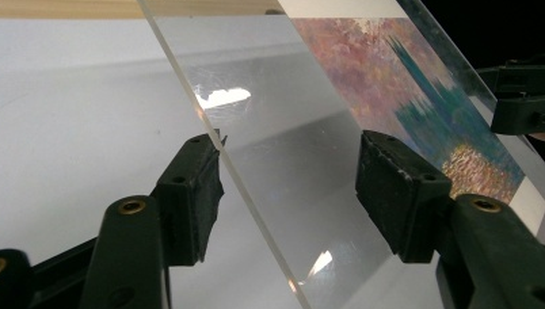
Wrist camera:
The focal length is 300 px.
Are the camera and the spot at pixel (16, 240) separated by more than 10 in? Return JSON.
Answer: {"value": false}
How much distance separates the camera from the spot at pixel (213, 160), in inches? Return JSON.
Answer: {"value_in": 3.7}
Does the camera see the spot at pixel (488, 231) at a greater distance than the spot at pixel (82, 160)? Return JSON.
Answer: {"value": false}
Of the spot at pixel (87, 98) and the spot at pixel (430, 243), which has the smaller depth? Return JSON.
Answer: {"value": "spot at pixel (430, 243)"}
